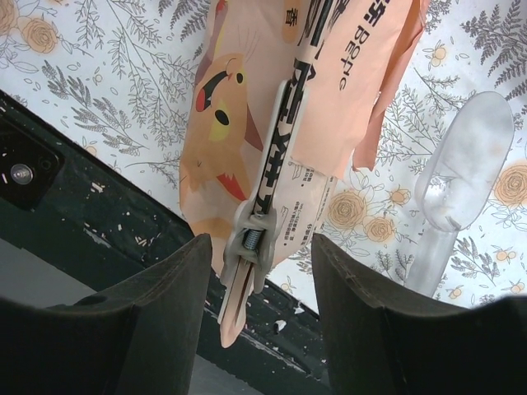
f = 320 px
the scoop long side: 16.3 centimetres
